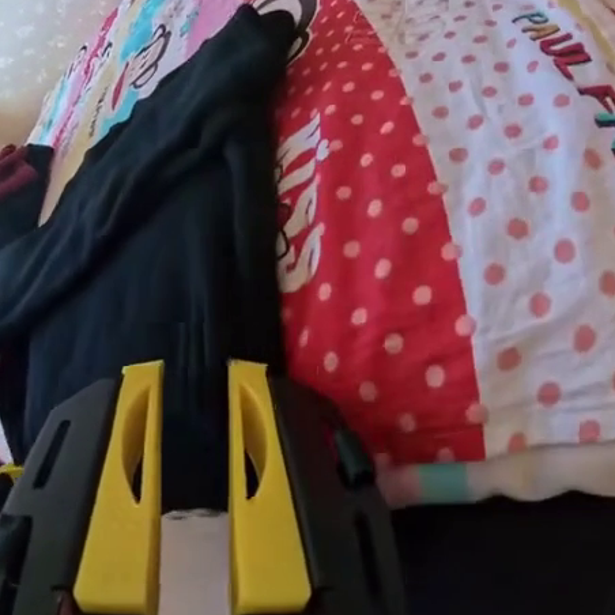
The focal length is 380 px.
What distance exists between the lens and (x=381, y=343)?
141mm

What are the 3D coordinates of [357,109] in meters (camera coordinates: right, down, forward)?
(0.031, -0.102, 0.191)

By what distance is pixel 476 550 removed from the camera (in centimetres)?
12.0

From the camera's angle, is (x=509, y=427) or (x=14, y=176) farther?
(x=14, y=176)

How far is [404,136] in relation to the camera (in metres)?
0.17

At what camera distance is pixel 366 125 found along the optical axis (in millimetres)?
183

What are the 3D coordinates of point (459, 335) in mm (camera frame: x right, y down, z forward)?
(52, 8, 127)

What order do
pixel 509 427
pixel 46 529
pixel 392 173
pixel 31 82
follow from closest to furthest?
pixel 46 529 < pixel 509 427 < pixel 392 173 < pixel 31 82

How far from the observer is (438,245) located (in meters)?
0.14

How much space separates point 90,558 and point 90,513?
0.01m

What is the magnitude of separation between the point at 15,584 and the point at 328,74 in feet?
0.89

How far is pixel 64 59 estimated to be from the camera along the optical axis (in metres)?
1.20

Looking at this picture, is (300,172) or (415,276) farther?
(300,172)

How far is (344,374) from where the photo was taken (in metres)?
0.15

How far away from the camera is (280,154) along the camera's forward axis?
0.701ft

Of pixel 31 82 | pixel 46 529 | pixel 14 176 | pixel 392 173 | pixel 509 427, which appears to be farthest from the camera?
pixel 31 82

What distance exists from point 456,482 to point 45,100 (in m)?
1.90

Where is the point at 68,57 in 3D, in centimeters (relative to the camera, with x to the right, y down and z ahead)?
(-86.4, -109.3, 119.8)

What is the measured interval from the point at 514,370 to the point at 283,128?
181 millimetres

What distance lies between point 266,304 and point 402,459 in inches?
3.41

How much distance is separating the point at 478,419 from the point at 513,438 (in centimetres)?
1.4

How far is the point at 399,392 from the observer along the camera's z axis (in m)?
0.14

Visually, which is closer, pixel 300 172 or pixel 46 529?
pixel 46 529
